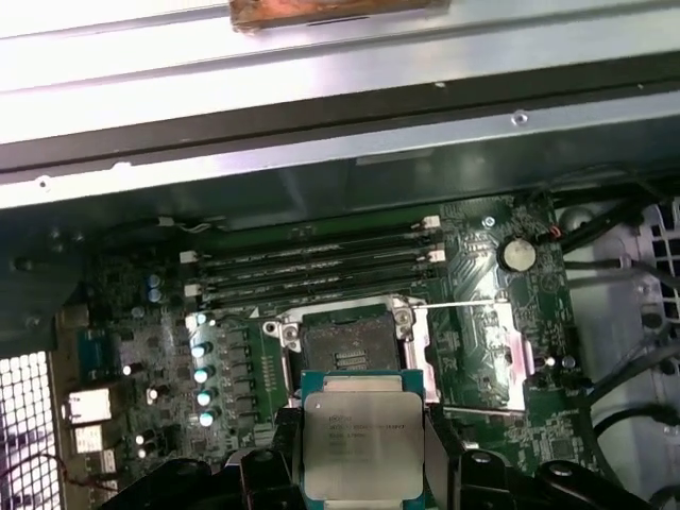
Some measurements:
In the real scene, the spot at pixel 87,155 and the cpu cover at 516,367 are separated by 20.9 centimeters, point to point.
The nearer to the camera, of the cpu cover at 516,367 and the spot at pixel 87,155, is the spot at pixel 87,155.
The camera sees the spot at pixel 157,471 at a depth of 10.0 centimeters.
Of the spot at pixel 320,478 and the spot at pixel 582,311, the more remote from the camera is the spot at pixel 582,311.
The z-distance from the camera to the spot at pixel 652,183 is 25.8 centimeters.
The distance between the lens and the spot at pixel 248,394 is 25.9 centimeters.
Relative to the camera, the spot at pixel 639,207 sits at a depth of 27.1 centimeters.
